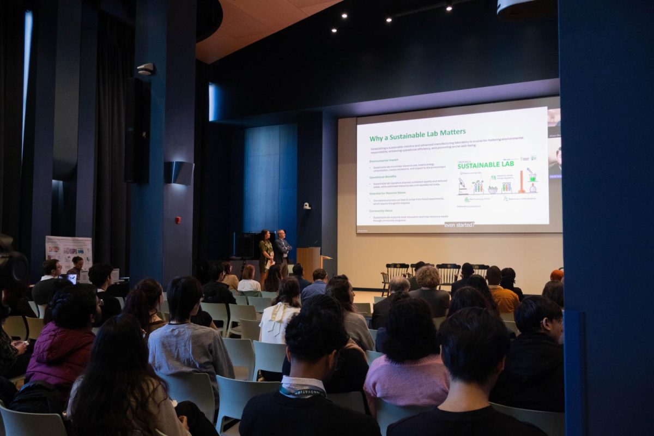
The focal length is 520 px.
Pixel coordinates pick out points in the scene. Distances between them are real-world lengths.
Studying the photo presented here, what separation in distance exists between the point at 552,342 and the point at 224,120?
459 inches

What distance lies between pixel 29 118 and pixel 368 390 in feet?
29.6

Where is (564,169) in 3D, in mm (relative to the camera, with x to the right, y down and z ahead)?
(792, -162, 1733)

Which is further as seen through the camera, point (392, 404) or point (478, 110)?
point (478, 110)

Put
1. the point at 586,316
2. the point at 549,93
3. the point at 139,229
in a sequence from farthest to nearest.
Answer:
the point at 549,93
the point at 139,229
the point at 586,316

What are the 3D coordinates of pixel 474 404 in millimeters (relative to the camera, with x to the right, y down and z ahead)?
(359, 454, 1265)

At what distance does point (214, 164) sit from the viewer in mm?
13578

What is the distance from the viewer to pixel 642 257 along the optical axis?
164cm

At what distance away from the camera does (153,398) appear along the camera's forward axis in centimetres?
162

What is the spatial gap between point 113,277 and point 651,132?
864 cm

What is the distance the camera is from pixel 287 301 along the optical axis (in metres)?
3.63

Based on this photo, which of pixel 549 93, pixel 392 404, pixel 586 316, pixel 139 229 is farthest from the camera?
pixel 549 93

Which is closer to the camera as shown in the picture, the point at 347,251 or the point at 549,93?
the point at 549,93

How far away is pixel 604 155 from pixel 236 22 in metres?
10.8

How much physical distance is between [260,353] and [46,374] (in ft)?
4.28

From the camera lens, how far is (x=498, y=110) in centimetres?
1055

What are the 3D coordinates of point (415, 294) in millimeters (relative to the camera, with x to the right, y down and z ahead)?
(792, 680, 4652)

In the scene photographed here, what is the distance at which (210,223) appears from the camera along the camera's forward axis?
44.1ft

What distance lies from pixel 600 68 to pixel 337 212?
10.7 metres

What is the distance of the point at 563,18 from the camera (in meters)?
1.76

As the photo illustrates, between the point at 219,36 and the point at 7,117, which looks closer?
the point at 7,117

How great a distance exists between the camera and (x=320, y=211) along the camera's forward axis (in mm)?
11617

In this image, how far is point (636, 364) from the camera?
5.38 ft
